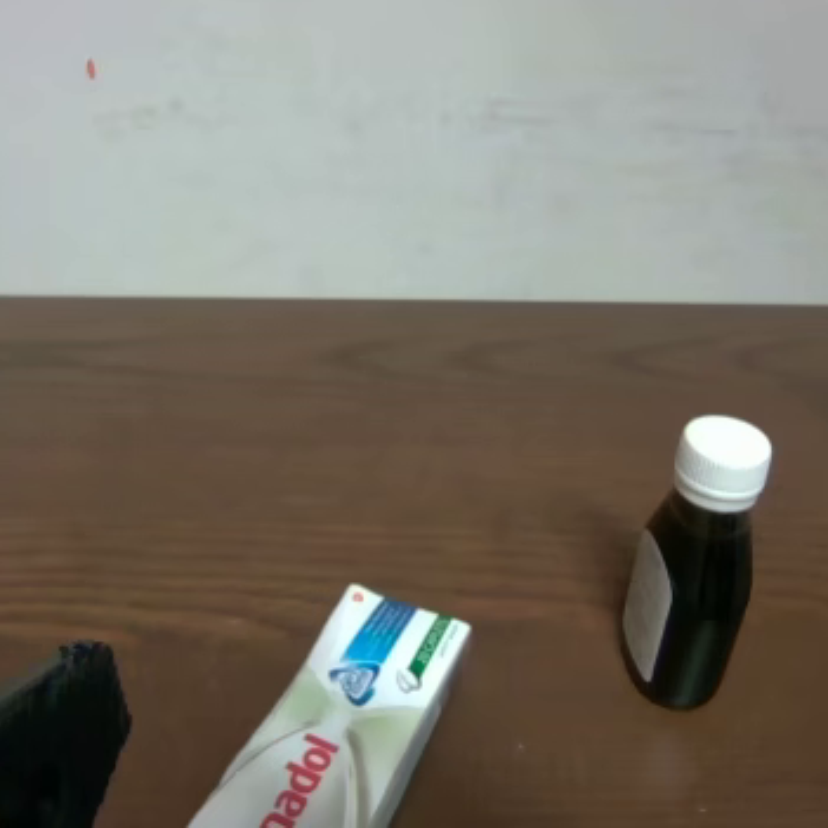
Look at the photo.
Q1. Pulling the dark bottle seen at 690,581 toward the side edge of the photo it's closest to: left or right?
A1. right

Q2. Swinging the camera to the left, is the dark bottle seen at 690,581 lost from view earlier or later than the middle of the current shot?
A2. earlier

